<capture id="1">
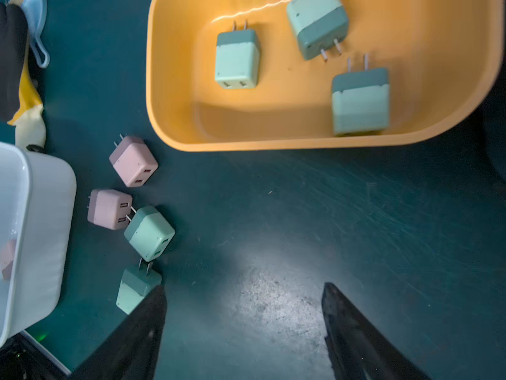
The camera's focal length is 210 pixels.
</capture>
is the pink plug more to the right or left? left
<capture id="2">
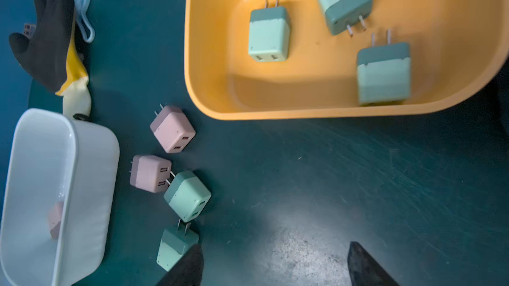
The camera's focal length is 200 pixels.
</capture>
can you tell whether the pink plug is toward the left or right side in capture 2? left
